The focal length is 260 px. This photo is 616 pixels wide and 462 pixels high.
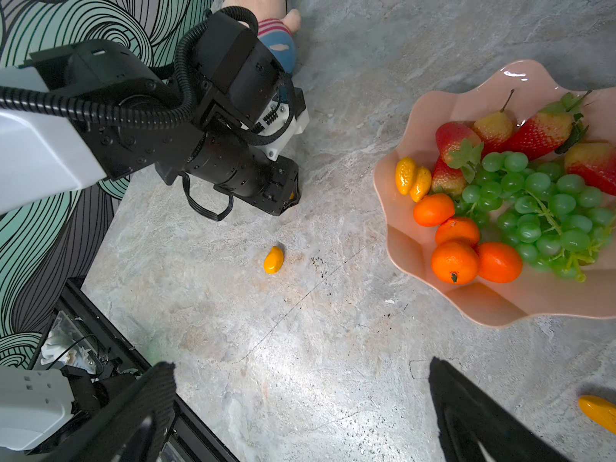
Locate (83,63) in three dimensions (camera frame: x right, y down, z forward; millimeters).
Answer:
(-135, -94, 150)

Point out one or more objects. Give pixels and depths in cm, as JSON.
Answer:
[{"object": "table", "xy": [335, 339], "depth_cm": 35.3}, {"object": "salmon-pink bowl", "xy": [511, 316], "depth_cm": 24.7}]

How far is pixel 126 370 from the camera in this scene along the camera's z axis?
0.44 meters

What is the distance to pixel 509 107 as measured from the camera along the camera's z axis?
28.7 centimetres

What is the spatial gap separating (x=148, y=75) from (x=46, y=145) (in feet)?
0.23

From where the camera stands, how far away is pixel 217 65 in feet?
0.64

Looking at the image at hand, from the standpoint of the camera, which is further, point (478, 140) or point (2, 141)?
point (478, 140)

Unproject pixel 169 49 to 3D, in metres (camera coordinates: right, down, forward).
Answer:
(-0.317, -0.390, 0.579)

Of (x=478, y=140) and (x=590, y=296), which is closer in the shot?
(x=590, y=296)

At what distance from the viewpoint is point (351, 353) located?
344mm

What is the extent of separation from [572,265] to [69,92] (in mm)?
398

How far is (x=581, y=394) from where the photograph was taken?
26.5 centimetres

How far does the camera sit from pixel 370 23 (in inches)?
16.58

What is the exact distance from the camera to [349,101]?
1.343ft

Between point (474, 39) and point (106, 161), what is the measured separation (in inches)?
18.00

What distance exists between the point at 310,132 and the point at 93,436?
1.369ft

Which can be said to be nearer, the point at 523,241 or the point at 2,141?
the point at 2,141

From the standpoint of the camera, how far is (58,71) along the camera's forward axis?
0.15 m
